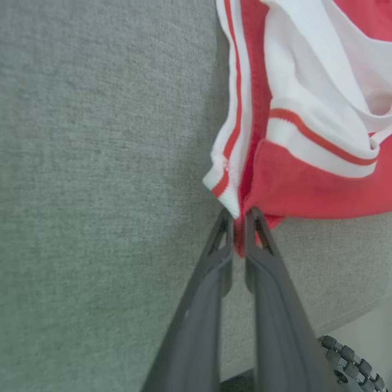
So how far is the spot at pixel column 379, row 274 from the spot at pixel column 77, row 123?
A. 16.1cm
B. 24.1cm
B
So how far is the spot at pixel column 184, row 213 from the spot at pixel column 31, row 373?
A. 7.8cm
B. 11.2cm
A
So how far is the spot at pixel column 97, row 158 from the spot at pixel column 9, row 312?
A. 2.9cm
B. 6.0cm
B
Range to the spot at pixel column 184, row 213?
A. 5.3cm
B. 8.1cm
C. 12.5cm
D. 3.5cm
C
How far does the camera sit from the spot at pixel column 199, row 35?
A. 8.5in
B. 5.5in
B
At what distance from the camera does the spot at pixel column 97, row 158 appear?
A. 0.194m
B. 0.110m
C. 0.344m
B
